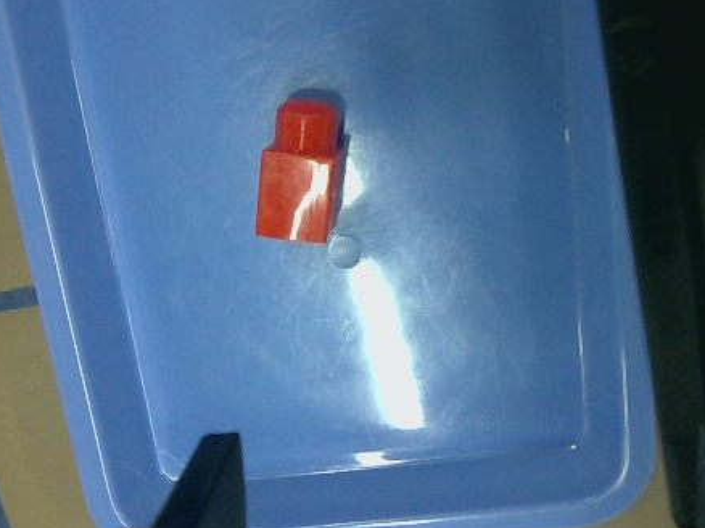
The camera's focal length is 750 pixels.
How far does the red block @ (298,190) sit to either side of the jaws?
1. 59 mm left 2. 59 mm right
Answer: 1.
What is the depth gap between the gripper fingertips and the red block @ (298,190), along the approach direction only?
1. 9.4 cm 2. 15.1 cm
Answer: 2.
